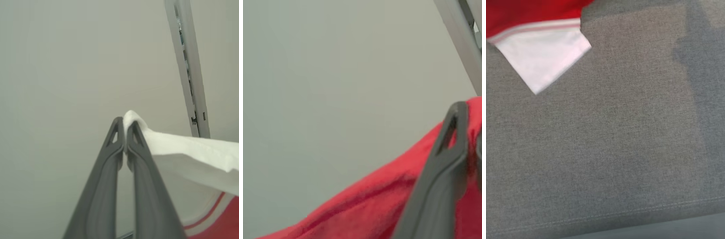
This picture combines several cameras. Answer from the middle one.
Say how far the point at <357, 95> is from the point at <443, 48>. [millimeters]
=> 204 millimeters
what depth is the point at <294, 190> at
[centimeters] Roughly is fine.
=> 82 centimeters
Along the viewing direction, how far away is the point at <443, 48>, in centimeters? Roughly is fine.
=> 52 centimeters
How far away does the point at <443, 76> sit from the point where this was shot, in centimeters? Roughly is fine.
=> 55 centimeters
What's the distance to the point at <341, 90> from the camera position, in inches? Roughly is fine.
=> 26 inches
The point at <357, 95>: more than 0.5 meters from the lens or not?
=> Yep
